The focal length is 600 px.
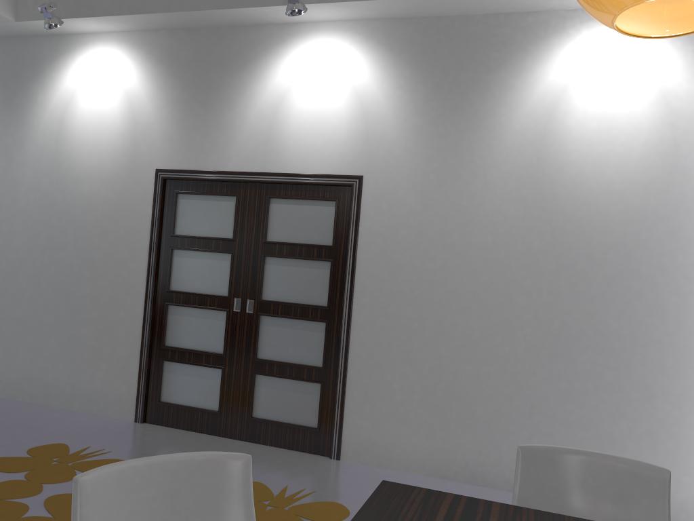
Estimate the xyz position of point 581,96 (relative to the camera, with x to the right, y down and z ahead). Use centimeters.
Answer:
(153, -107, 392)

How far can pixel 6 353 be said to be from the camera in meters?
5.30

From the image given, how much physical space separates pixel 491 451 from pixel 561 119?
2248 millimetres

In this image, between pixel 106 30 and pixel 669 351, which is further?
pixel 106 30

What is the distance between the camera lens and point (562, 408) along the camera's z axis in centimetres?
389

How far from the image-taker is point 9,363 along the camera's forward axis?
17.3 ft

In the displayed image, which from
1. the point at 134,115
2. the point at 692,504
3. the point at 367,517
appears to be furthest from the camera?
the point at 134,115

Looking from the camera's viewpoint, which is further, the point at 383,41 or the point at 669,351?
the point at 383,41

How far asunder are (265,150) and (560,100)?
7.03 feet

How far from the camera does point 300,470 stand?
4054mm

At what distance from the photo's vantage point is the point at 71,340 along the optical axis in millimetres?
5091

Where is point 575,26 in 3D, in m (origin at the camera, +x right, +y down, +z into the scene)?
(1.50, -1.54, 3.95)

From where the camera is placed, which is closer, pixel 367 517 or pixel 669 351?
pixel 367 517

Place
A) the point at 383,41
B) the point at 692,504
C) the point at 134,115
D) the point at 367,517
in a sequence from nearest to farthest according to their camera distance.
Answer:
1. the point at 367,517
2. the point at 692,504
3. the point at 383,41
4. the point at 134,115

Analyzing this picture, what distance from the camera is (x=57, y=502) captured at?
3.24 m

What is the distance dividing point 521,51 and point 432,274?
1.61 metres

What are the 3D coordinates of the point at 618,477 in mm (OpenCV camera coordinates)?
(950, 760, 2103)

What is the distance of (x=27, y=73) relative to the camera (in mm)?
5336

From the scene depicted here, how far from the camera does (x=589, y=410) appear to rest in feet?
12.6

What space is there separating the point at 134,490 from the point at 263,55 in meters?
3.70

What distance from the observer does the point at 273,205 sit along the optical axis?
4.60m

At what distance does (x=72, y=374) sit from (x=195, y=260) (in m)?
1.49

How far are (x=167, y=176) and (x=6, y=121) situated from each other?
1.79m
